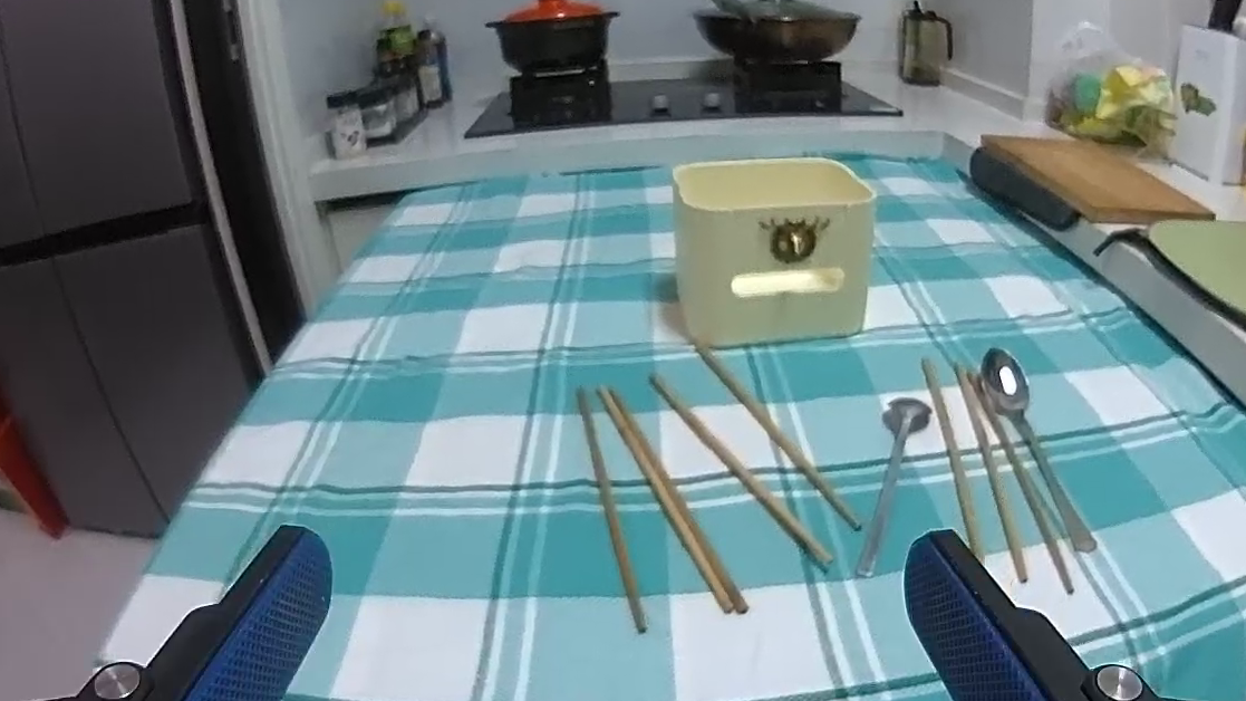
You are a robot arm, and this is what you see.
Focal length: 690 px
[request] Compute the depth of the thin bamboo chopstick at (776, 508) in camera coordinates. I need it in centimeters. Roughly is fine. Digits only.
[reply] 40
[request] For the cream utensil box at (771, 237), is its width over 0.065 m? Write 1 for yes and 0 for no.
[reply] 1
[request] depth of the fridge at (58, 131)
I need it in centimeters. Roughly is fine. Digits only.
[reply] 89
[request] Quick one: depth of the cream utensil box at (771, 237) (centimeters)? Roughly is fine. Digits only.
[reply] 53
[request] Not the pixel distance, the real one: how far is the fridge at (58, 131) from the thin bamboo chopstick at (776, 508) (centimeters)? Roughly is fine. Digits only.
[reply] 129
